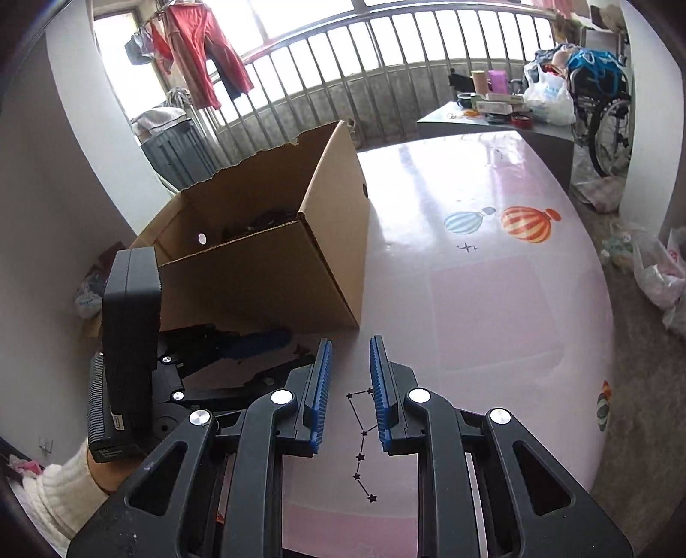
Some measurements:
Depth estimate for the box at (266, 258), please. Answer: Around 6.4 inches.
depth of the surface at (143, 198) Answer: Around 33.9 inches.
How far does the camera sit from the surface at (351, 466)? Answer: Around 5.8 inches.
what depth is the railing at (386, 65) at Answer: Around 51.9 inches.
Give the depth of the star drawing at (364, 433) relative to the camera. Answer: Around 6.4 inches.
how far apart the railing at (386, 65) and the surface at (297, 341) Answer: Around 74.3 inches.
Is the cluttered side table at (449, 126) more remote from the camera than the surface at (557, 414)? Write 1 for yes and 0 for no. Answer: 1
